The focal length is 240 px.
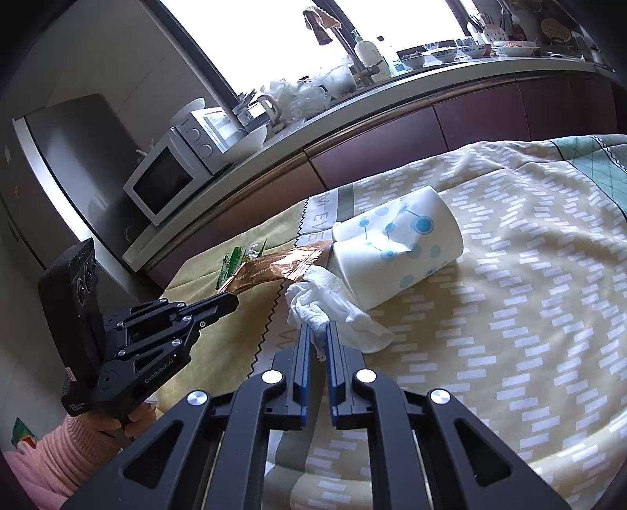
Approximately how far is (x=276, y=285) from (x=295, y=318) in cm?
11.5

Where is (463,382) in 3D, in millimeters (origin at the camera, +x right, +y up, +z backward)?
(78, -58, -100)

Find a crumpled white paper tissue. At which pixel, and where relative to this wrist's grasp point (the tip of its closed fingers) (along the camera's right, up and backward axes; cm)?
(333, 310), offset (0.9, 1.5, -0.5)

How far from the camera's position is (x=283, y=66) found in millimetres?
835

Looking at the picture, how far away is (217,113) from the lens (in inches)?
29.80

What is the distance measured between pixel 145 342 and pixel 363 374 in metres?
0.150

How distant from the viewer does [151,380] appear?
11.2 cm

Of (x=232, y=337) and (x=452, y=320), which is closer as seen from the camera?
(x=452, y=320)

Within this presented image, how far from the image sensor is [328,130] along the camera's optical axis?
1.584 feet

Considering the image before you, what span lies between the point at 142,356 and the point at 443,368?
0.615ft

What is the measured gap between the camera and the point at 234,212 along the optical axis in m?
0.615

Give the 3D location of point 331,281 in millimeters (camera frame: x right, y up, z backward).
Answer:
(10, -6, -145)

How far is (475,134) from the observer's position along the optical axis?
0.455 meters

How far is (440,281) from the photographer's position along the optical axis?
0.491 ft

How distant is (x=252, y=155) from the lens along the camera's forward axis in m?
0.603

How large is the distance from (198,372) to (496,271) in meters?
0.282

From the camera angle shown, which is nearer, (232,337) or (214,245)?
(232,337)

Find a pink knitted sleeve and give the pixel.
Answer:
(55, 447)

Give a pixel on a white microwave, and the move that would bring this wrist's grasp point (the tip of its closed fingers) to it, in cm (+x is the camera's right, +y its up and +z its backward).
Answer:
(169, 181), offset (-54.8, 37.6, -60.5)

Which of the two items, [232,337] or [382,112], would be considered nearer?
[232,337]
